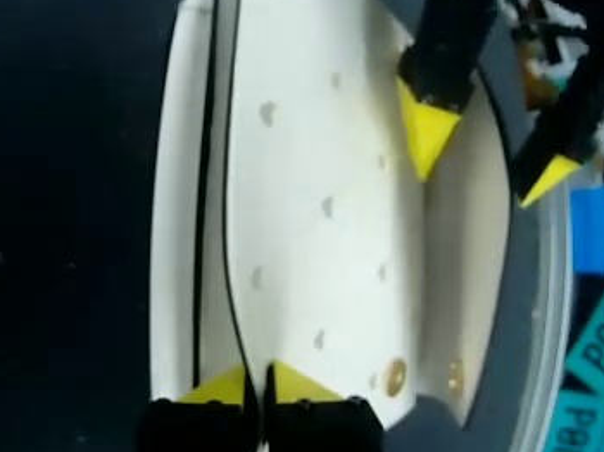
If I'm looking through this camera, how far away is the point at (111, 26) (centimeters)? Just the number. 12.3
The point at (228, 376) vs the point at (204, 99), which is nearer the lens? point at (228, 376)
nearer the camera? the point at (408, 392) or the point at (16, 68) point at (16, 68)
Between the point at (354, 254) and the point at (551, 351), which is further from where the shot was taken? point at (551, 351)
Estimate the real-world distance between the point at (408, 392) and the point at (16, 68). Measure in centimeters. Just the number. 23.3
Give the 3D distance separating the point at (354, 254) and the point at (228, 376). Measure in centimeters. Just the number. 6.9
